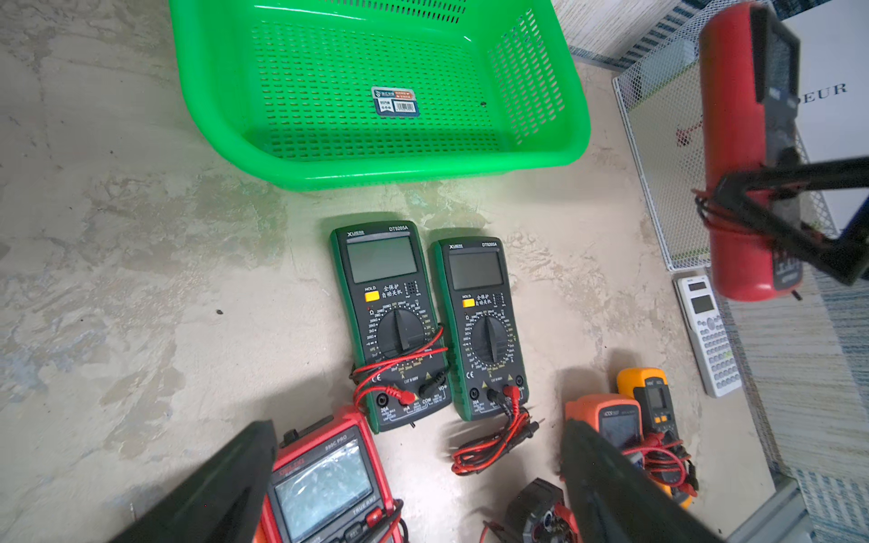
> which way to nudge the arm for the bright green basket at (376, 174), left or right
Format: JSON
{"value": "left"}
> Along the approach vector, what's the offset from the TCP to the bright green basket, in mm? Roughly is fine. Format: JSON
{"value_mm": 167}
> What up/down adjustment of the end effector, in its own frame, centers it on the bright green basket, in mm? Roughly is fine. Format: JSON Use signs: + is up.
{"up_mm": 42}
